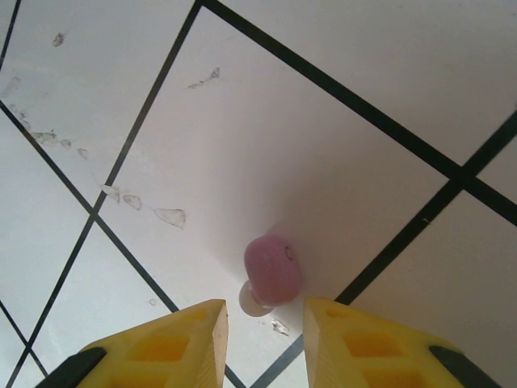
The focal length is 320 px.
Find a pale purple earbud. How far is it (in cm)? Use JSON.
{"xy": [273, 271], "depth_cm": 9.2}
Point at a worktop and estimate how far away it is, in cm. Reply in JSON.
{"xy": [363, 121], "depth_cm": 8.9}
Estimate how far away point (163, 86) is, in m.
0.119
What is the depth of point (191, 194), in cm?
11.7
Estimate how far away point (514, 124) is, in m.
0.074
